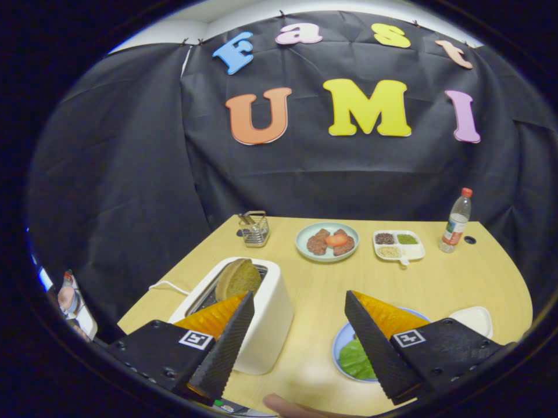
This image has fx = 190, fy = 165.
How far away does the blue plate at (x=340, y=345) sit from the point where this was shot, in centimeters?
~22.9 centimeters.
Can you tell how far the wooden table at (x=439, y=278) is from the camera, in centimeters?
~31.6 centimeters.
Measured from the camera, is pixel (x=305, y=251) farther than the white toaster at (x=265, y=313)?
Yes.
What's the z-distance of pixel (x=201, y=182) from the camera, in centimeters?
~96.9 centimeters.
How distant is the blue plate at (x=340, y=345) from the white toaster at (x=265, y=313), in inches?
~7.0 inches.
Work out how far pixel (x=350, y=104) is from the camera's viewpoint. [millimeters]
~623 millimeters.
